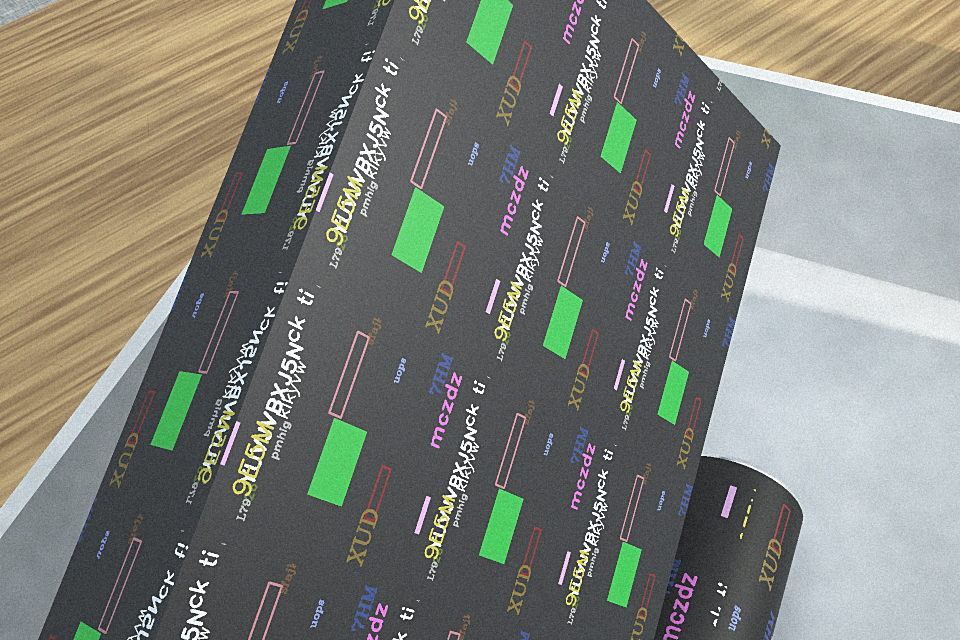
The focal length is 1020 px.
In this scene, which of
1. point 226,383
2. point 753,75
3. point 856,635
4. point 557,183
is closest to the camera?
point 226,383

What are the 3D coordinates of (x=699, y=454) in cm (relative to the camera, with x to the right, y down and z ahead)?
(8.1, 4.9, 37.5)

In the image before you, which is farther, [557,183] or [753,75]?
[753,75]

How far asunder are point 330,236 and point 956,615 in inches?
13.86

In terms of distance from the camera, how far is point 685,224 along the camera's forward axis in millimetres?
363

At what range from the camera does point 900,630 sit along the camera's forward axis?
45.0cm

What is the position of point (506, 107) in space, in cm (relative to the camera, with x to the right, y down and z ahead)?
(0.8, -6.2, 29.8)

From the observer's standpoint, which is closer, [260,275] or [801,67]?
[260,275]

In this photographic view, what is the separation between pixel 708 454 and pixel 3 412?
0.37m

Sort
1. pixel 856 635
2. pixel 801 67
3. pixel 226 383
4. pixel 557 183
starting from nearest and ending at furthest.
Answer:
1. pixel 226 383
2. pixel 557 183
3. pixel 856 635
4. pixel 801 67

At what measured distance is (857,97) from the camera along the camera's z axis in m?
0.49

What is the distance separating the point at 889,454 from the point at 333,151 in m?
0.36

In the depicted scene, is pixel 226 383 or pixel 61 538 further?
pixel 61 538

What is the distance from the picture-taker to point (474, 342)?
11.51 inches

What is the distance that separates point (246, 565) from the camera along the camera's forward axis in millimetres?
243

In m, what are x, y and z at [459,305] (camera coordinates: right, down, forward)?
(-0.006, -0.004, 0.288)

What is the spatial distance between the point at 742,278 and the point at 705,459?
87mm

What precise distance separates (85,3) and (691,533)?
0.62 metres

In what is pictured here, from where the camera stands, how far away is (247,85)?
703 millimetres

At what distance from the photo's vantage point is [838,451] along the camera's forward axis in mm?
505

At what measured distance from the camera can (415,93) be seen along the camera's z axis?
0.897 ft

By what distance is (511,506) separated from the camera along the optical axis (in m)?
0.31

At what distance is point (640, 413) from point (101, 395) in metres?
0.21
